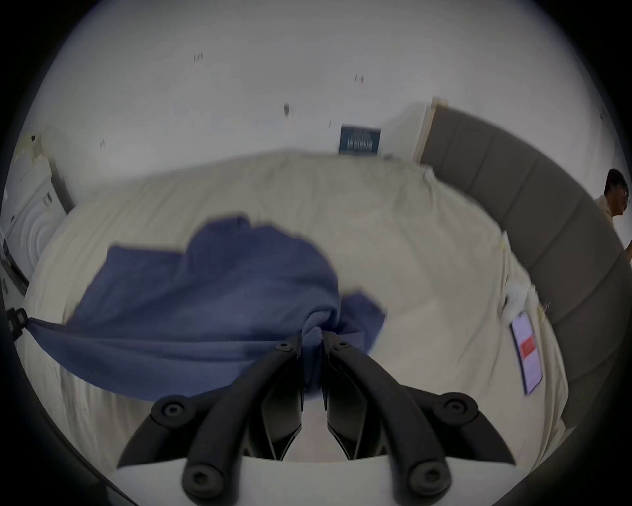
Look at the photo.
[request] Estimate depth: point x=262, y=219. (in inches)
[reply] 13.7 in, roughly.
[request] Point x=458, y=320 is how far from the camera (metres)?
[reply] Around 0.217 m.
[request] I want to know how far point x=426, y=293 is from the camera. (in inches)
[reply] Approximately 9.9 in.
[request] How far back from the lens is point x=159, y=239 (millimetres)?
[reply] Close to 300 mm.
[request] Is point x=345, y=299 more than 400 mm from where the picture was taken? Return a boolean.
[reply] False
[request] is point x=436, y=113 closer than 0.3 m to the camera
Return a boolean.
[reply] False
